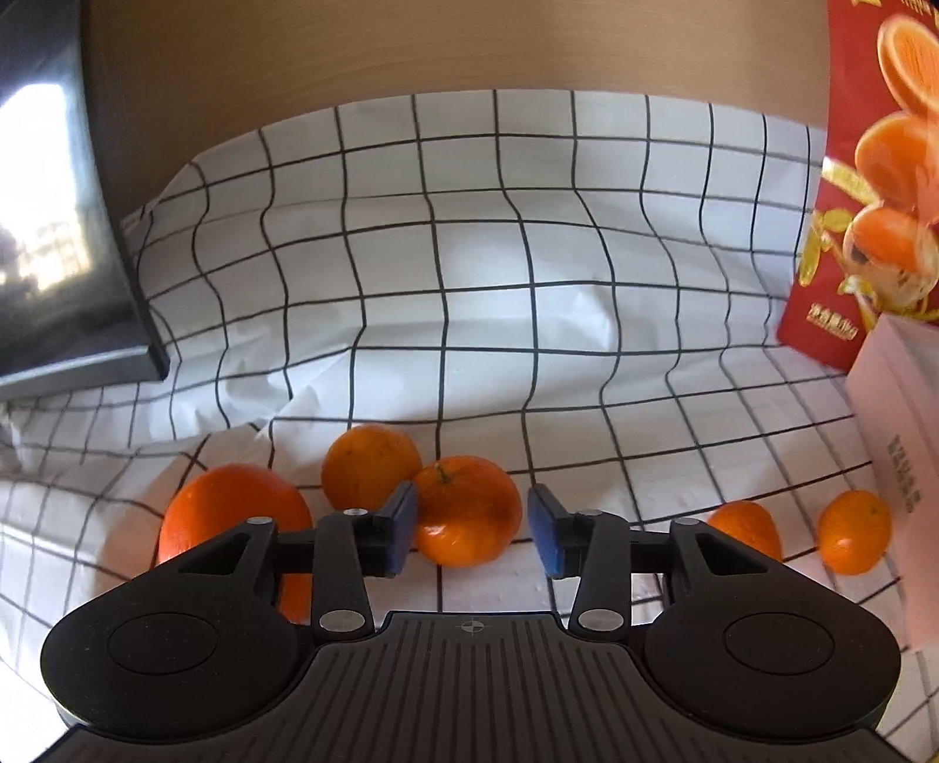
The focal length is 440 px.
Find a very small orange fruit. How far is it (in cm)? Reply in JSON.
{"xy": [363, 467], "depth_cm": 18.4}
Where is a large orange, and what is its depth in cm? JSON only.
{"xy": [468, 502], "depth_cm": 16.4}
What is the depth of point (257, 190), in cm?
23.5
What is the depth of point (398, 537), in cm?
10.7
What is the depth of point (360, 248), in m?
0.223
